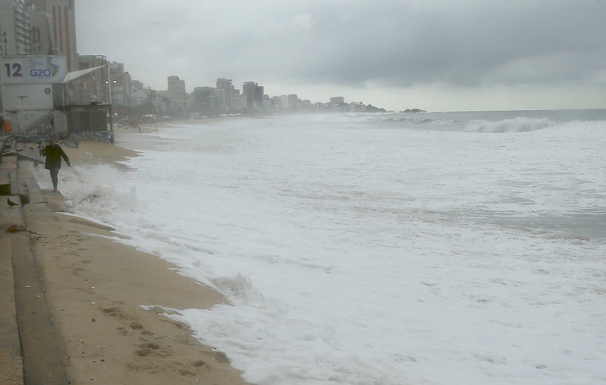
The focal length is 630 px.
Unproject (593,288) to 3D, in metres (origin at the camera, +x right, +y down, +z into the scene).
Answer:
(3.44, 1.14, 7.17)

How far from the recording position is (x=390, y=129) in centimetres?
7731

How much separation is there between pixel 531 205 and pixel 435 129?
57.0m

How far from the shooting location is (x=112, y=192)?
539 inches

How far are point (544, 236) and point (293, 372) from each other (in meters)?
7.53

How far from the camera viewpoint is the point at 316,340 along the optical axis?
5.05 meters

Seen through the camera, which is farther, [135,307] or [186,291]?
[186,291]

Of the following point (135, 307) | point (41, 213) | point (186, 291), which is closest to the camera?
point (135, 307)

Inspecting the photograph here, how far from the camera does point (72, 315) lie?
182 inches

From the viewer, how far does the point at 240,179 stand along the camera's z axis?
20.4m

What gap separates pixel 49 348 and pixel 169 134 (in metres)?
70.3

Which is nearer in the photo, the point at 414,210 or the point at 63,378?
the point at 63,378

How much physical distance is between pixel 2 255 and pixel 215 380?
285 centimetres

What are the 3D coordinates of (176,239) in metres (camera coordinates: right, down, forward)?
(-1.74, 0.66, 8.84)

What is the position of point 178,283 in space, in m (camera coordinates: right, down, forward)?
(-1.22, 0.90, 6.23)

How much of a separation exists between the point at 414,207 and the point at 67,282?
10.1m

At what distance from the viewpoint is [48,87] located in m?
36.2

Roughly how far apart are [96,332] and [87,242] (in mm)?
3221

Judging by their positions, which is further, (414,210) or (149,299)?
(414,210)

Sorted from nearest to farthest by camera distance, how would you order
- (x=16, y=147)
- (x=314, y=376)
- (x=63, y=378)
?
(x=63, y=378) → (x=314, y=376) → (x=16, y=147)

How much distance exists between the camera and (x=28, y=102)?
36216mm

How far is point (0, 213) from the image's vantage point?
8563 millimetres

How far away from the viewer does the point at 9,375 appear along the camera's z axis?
3037 mm
